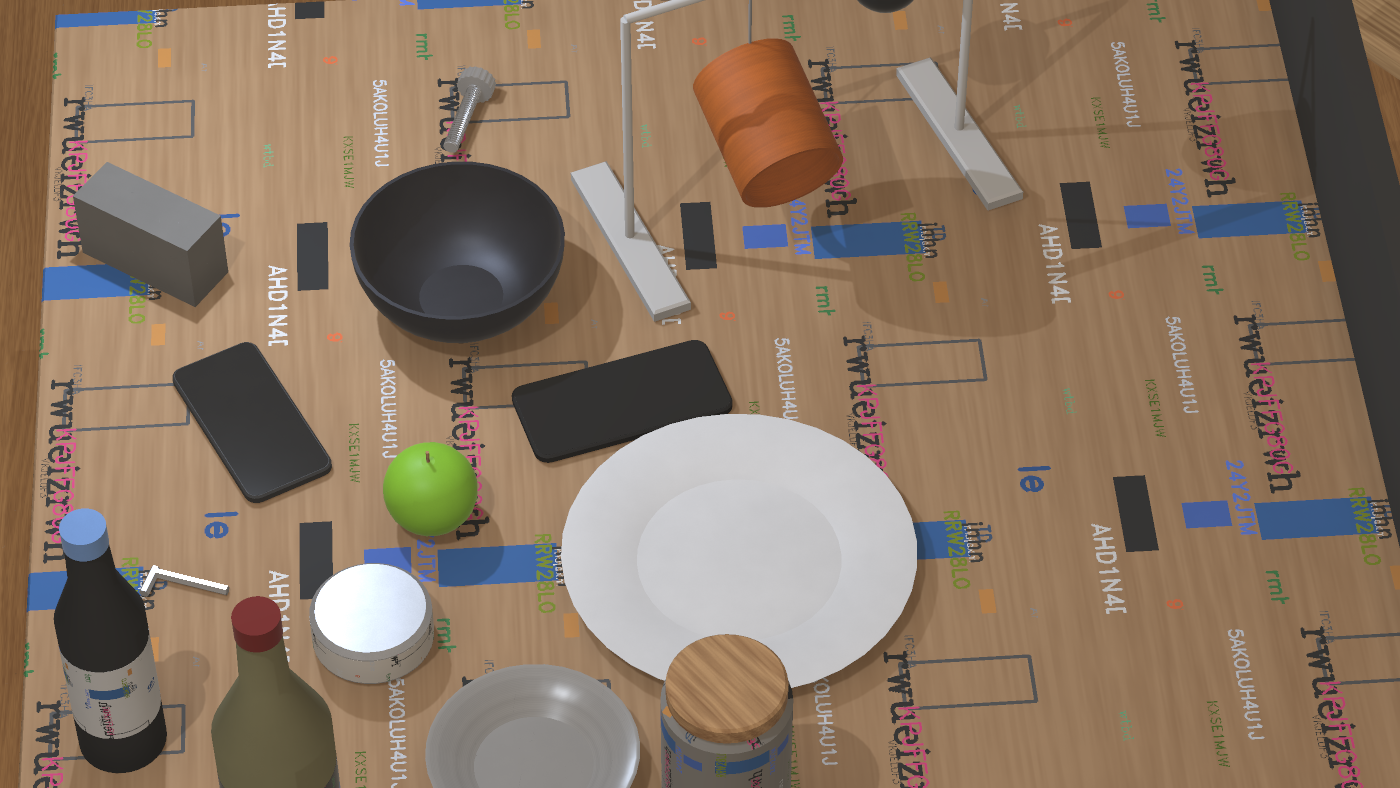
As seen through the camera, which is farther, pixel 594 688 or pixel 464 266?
pixel 464 266

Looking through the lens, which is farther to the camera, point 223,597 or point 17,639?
point 17,639

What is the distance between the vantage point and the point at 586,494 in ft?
9.25

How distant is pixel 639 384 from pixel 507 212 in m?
0.18

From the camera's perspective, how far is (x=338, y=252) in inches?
117.77

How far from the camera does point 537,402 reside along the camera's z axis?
9.460ft

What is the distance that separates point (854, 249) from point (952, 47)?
0.765 feet

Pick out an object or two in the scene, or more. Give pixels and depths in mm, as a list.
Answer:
- plate [740, 545]: 2802 mm
- mug [767, 123]: 2864 mm

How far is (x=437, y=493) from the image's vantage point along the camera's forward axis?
276.9 centimetres

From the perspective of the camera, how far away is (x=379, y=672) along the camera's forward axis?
2714mm

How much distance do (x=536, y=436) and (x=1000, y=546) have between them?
346mm

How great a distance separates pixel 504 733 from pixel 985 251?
570 mm

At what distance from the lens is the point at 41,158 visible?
13.122 ft

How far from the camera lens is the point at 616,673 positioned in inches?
107.65

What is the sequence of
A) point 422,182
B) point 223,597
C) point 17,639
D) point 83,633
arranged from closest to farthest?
1. point 83,633
2. point 223,597
3. point 422,182
4. point 17,639

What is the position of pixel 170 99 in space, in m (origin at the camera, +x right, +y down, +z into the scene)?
(-0.416, -0.231, 3.097)

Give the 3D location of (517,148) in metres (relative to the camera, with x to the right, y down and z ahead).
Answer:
(-0.142, -0.191, 3.062)

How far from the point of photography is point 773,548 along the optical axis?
2800mm
